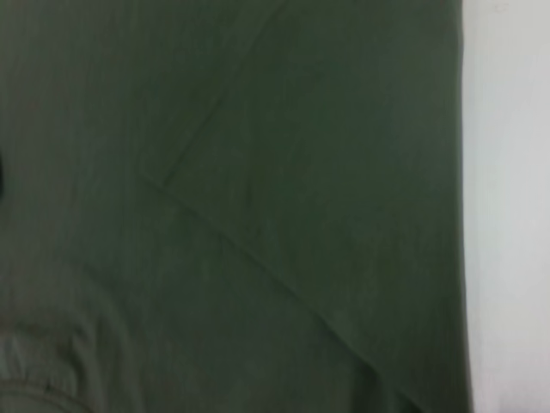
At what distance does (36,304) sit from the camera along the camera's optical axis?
12.83 inches

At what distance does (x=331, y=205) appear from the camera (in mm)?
238

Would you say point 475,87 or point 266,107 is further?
point 266,107

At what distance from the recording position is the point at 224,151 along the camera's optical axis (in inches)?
10.78

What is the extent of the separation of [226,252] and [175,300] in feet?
0.126

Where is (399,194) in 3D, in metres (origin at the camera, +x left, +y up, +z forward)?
(-0.051, 0.006, 0.225)

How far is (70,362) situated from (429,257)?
21.1 cm

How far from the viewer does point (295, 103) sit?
0.262 m

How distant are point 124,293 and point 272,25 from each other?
168mm

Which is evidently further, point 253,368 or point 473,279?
point 253,368

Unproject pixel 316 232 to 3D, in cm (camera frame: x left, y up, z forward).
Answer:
(-1.7, -1.1, 23.8)

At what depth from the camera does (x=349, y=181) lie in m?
0.237

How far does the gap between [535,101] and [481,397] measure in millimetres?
116

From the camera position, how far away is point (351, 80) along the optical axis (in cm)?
24.9

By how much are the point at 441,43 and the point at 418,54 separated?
1.0 centimetres

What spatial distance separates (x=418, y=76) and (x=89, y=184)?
0.687 ft

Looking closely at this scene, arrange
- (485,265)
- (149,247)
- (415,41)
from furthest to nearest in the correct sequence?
(149,247) > (415,41) > (485,265)

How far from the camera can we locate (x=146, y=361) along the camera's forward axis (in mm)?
273

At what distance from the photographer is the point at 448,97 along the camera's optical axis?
226mm

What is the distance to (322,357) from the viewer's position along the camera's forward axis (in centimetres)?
22.6

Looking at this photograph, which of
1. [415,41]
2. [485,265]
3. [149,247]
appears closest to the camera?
[485,265]

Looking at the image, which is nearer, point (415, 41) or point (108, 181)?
point (415, 41)

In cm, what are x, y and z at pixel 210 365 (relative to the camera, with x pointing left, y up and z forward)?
(3.4, -7.6, 25.3)
